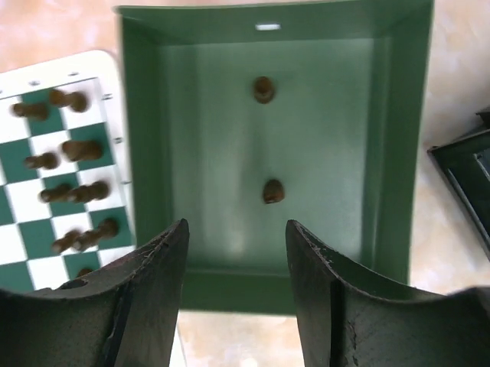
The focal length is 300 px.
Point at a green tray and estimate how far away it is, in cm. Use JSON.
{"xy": [335, 134], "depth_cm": 23.6}
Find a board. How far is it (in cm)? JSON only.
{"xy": [31, 223], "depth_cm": 27.5}
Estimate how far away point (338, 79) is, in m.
0.23
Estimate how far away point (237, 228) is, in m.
0.26
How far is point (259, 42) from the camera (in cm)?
23.2
